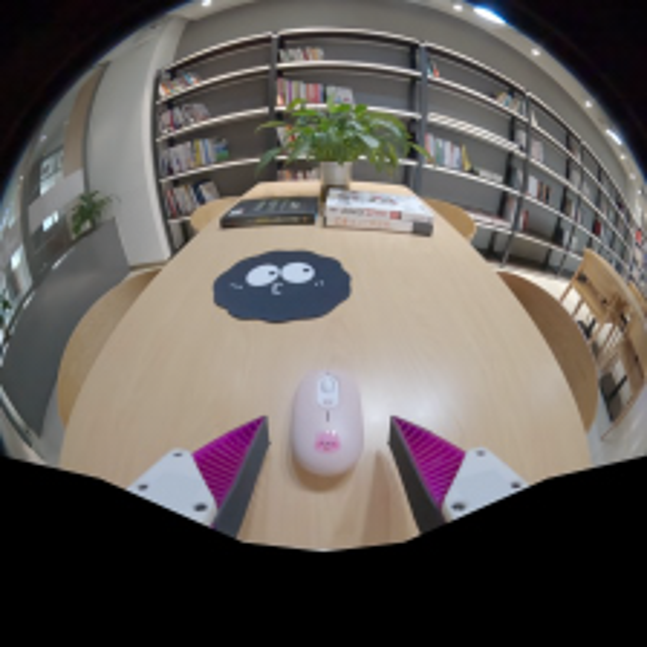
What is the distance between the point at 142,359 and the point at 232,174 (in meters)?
2.324

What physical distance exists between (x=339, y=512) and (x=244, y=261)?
41.9 cm

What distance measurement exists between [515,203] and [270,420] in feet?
9.257

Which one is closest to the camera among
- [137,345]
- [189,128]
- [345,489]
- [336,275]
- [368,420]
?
[345,489]

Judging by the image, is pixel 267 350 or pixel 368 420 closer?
pixel 368 420

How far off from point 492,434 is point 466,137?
2.530 meters

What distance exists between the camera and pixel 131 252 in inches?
79.46

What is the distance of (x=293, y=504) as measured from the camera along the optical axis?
16.4 cm

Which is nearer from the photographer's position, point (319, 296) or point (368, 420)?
point (368, 420)

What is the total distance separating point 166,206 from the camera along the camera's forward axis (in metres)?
1.896

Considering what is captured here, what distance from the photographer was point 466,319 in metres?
0.335

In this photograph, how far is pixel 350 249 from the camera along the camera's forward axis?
1.581 ft

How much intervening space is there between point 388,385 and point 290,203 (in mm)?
573

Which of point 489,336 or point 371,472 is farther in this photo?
point 489,336

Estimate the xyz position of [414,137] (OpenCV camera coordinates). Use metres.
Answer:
(0.757, -1.553, 1.580)

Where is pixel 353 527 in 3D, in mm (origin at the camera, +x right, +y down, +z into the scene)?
(23, 162, 149)

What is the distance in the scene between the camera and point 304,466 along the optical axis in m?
0.174

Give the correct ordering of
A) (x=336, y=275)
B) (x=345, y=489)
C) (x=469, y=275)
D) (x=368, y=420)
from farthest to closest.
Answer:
(x=469, y=275) → (x=336, y=275) → (x=368, y=420) → (x=345, y=489)

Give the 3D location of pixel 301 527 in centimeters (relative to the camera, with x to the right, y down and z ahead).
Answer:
(-1.8, 16.1, 14.8)

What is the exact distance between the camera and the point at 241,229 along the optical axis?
1.890 feet

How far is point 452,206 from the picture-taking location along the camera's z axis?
0.891 metres

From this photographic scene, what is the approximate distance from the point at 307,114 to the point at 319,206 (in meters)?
0.311

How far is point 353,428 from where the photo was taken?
0.611ft
